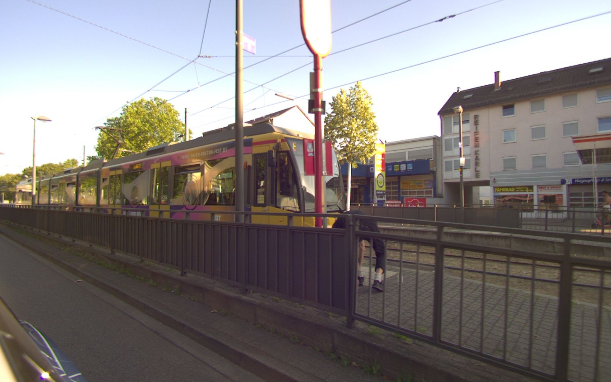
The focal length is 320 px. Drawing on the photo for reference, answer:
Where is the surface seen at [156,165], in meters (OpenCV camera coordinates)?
(-5.05, -0.83, 11.10)

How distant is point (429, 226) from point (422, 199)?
21163 mm

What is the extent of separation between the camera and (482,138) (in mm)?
34411

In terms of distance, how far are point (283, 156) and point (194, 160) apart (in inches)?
109

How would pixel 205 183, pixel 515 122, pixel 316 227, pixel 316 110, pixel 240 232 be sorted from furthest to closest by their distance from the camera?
pixel 515 122
pixel 205 183
pixel 240 232
pixel 316 227
pixel 316 110

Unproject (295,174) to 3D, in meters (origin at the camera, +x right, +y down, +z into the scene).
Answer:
(-0.13, -0.35, 7.24)

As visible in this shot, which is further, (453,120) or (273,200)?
(453,120)

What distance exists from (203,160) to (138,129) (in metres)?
44.2

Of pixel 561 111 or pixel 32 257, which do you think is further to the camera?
pixel 561 111

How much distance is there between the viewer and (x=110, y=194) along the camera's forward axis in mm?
14207

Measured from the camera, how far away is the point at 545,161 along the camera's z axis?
30.7 meters

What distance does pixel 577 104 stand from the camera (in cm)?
2920

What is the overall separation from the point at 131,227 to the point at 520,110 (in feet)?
123

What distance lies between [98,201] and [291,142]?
39.4 feet

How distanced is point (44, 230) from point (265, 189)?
8.34 metres

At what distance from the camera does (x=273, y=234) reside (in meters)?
7.40

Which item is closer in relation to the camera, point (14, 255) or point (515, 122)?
point (14, 255)

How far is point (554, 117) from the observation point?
30291 millimetres

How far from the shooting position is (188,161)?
9.69 meters

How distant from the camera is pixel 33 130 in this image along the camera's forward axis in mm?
12944

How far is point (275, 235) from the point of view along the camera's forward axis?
7.44 m

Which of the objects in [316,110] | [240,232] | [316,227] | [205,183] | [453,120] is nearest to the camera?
[316,110]

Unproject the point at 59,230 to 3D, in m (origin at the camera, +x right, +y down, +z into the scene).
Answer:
(-7.04, 1.14, 9.24)
